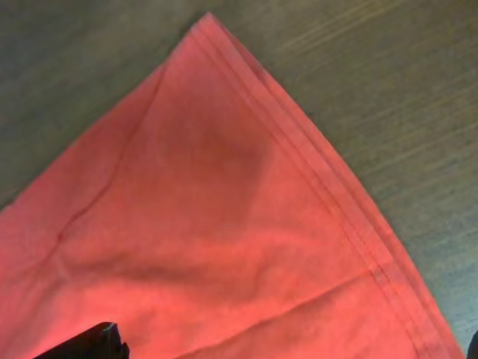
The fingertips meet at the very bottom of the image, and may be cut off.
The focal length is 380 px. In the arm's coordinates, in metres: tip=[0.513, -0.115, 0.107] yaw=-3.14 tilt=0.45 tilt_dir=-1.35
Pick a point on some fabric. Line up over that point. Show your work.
Fabric: pixel (198, 231)
Spot straight below the gripper: (317, 272)
Error right in the picture ~ -0.068 m
Error up in the picture ~ 0.021 m
Picture right, in the arm's axes = (cos(yaw), sin(yaw)) = (cos(-3.14), sin(-3.14)) = (-1.000, -0.002)
Picture up, in the arm's axes = (-sin(yaw), cos(yaw)) = (0.002, -1.000)
Move = error right * picture right + error up * picture up = -0.068 * (-1.000, -0.002) + 0.021 * (0.002, -1.000) = (0.068, -0.021) m
New position = tip + move = (0.513, -0.115) + (0.068, -0.021) = (0.581, -0.136) m
Length of the move = sqrt(0.068**2 + (-0.021)**2) = 0.071 m
Lined up before the move (within 0.02 m)? 0.071 >= 0.02, so no
